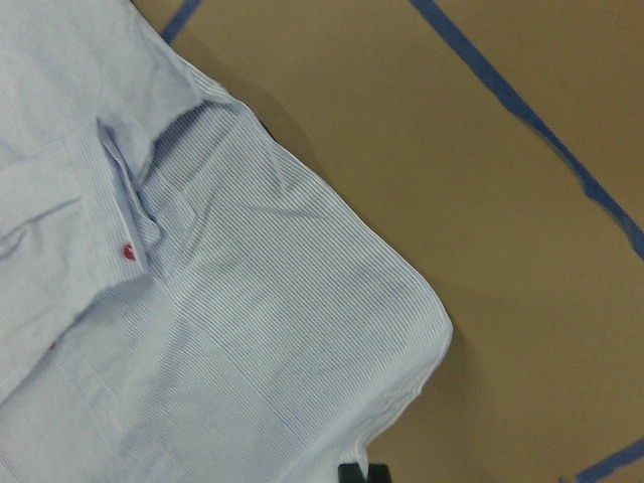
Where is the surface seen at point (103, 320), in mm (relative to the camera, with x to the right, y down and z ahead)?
(-176, 64, 372)

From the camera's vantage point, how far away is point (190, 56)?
32.2cm

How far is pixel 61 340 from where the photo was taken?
0.387m

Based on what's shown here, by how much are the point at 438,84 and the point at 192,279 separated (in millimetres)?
216

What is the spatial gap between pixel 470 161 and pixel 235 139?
0.514 ft

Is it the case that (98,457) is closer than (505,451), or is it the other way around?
(505,451)

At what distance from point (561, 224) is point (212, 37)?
0.256 meters

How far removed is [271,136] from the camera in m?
0.315

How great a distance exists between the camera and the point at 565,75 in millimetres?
268

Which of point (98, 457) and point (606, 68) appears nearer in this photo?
point (606, 68)

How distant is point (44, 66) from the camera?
1.137 feet

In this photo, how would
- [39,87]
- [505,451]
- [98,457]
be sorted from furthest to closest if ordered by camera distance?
[98,457] > [39,87] > [505,451]

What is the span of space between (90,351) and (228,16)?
11.05 inches

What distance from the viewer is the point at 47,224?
361 mm

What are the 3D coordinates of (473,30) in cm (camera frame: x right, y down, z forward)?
(9.0, -12.5, 27.7)

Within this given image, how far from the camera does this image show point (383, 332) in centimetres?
31.5

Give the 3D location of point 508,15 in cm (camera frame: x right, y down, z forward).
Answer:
(10.8, -13.1, 27.2)

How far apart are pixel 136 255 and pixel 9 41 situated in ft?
0.636

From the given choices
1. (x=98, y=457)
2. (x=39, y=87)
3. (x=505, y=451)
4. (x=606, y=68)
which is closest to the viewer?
(x=606, y=68)

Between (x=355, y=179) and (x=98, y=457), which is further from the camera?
(x=98, y=457)

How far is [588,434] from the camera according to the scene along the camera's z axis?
11.58 inches

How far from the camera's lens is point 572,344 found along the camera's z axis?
289 mm

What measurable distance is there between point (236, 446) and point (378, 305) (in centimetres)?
15.4
